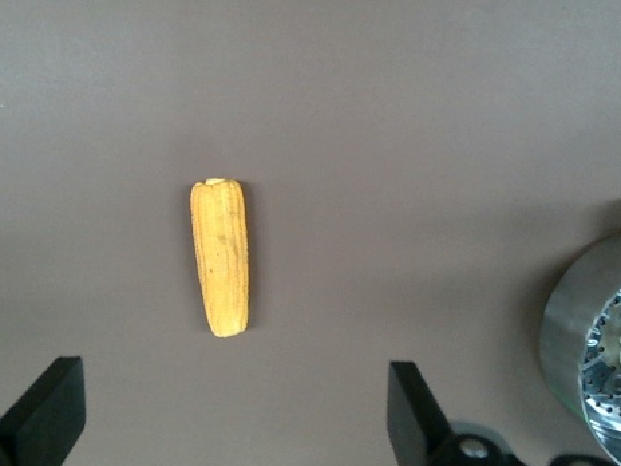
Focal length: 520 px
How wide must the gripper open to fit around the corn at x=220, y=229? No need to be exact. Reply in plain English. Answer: 47 millimetres or so.
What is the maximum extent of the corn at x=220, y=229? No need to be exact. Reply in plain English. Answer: 154 millimetres, roughly.
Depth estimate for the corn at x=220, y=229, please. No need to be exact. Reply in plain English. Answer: That's 484 millimetres.
